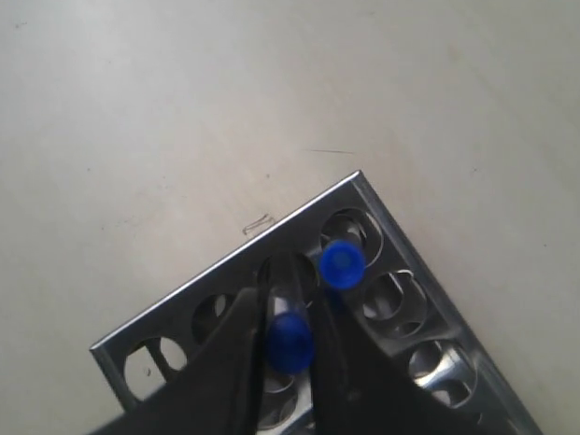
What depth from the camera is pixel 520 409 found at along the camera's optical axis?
0.482 ft

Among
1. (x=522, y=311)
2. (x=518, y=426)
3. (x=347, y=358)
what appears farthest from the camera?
(x=522, y=311)

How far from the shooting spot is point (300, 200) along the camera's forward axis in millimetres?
240

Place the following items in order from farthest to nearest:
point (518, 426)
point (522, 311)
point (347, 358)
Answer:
point (522, 311) > point (518, 426) > point (347, 358)

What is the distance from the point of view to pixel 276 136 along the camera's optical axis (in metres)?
0.243

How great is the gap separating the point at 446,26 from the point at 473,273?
0.132 m

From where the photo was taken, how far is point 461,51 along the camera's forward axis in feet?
0.799

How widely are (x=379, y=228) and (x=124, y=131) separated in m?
0.158

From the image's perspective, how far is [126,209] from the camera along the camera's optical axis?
0.243 metres

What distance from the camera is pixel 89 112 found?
0.248 meters

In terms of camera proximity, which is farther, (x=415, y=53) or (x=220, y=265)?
(x=415, y=53)

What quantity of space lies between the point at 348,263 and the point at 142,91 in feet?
0.584

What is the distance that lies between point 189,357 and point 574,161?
211mm

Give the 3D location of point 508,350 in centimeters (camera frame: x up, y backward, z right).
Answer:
(-6.6, -23.2, 10.8)

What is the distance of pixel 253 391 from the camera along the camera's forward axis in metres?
0.087

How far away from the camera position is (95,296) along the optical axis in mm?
239

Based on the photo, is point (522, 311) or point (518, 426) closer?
point (518, 426)

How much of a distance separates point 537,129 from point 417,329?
0.148 metres

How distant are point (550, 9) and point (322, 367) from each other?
0.244 m

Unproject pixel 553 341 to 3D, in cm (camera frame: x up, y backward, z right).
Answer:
(-6.1, -23.0, 12.9)

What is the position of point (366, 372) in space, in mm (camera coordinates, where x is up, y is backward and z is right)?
(-26, -80, 13)

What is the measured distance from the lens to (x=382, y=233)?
0.503 feet
